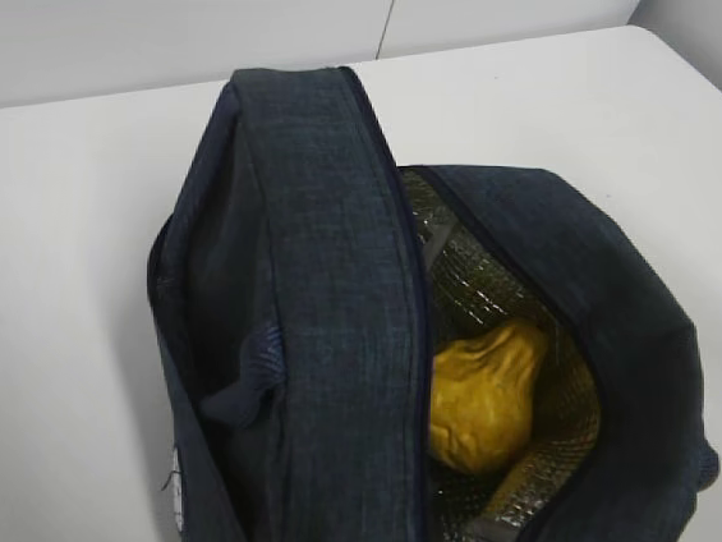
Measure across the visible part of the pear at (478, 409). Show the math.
Actual size ≈ 8.1 cm
Edges: (465, 472), (497, 327)
Size in the image = √((497 - 465)² + (472 - 327)²) = 148 px
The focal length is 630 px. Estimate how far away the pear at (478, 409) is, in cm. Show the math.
Depth = focal length × actual size / size in the image = 630 × 8.1 / 148 = 34.5 cm
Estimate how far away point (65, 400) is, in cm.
34.0
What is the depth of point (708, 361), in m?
0.443
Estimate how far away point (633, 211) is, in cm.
51.6
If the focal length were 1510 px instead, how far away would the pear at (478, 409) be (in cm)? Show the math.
Depth = focal length × actual size / size in the image = 1510 × 8.1 / 148 = 82.6 cm
